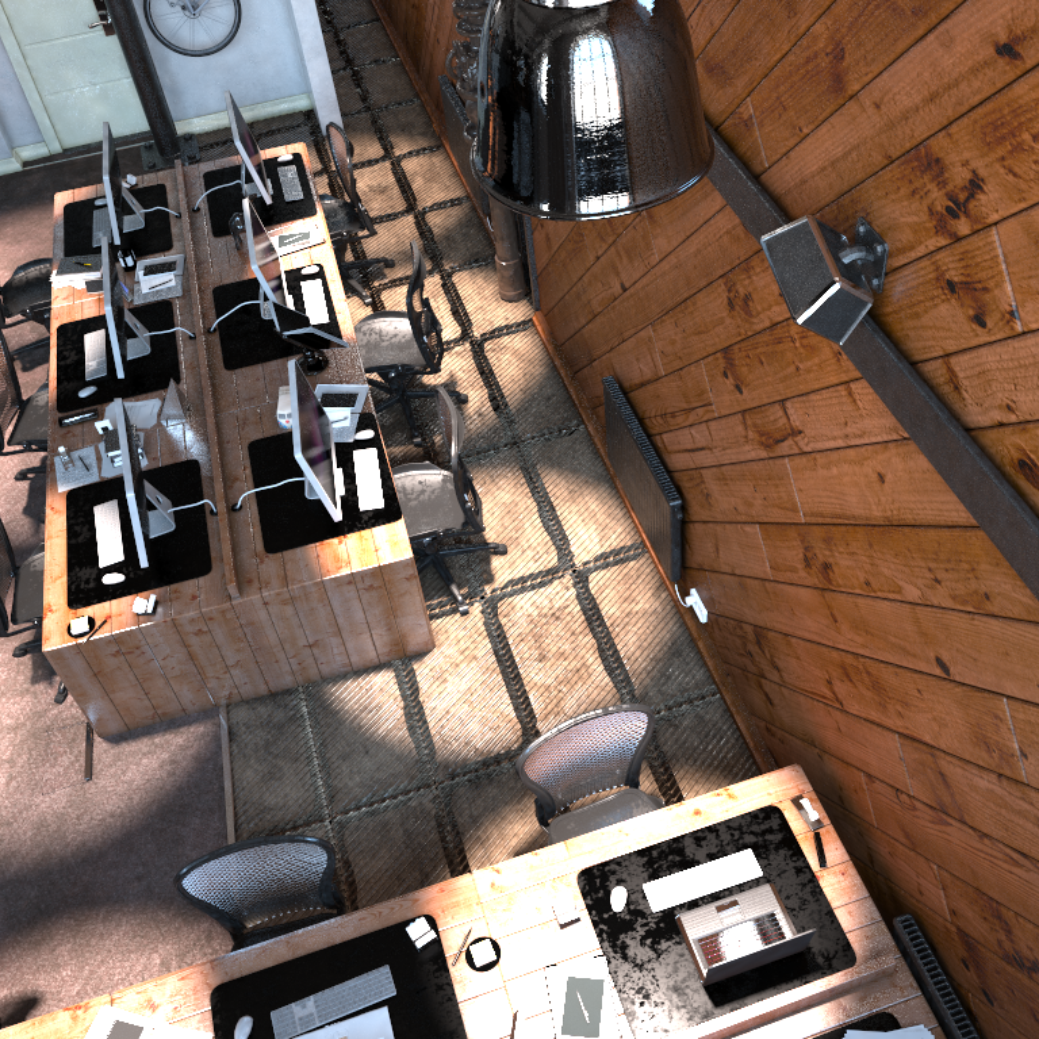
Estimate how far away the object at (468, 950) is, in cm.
437.4
